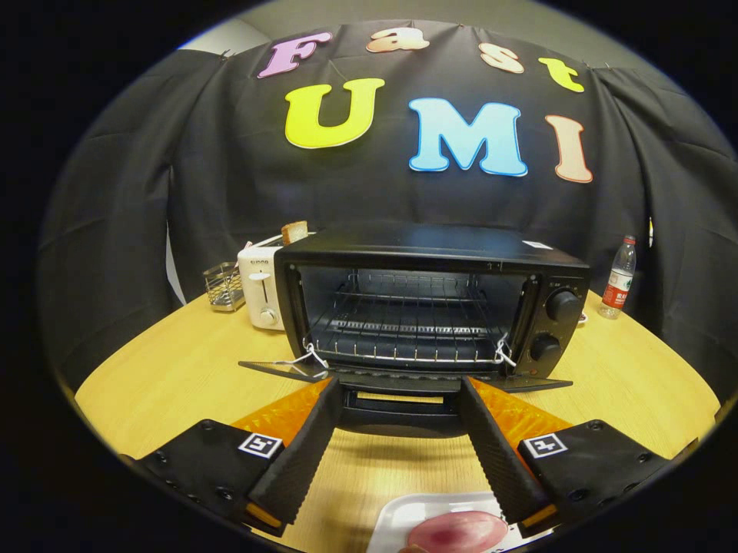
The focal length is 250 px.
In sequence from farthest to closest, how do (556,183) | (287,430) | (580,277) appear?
(556,183)
(580,277)
(287,430)

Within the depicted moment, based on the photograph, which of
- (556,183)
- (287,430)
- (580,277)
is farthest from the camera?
(556,183)

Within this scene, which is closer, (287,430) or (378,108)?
(287,430)

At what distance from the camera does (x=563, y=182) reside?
20.99 inches

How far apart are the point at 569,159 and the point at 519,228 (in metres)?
0.355

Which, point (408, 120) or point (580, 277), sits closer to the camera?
point (580, 277)

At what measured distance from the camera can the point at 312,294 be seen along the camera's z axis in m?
0.286

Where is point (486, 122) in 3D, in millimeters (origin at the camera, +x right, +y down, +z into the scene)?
(317, -526, 524)

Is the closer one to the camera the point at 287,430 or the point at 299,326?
the point at 287,430

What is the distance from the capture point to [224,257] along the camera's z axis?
734mm

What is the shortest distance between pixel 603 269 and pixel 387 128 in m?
0.888

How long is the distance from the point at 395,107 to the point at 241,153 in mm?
509

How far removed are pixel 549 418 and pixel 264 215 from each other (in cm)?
78.9

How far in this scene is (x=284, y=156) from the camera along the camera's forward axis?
625mm

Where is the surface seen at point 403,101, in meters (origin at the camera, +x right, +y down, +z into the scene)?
(0.071, -0.592, 0.543)

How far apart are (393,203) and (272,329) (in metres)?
0.471

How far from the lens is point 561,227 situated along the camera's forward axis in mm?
580

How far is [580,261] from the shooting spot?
19.7 cm

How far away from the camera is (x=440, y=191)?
0.613 meters

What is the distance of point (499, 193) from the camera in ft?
1.927

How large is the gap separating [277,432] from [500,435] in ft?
0.297

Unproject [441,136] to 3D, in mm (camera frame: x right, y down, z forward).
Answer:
(183, -451, 561)

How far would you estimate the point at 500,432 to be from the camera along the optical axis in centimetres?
6.9
